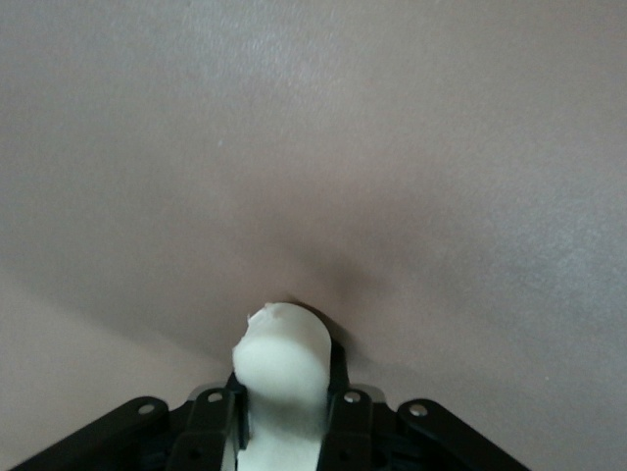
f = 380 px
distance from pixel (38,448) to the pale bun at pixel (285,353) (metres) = 0.168
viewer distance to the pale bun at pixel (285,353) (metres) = 0.123
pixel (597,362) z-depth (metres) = 0.149
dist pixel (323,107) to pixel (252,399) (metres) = 0.105
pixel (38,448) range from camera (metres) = 0.196
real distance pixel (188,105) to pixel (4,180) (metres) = 0.089
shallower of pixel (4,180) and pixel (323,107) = pixel (323,107)
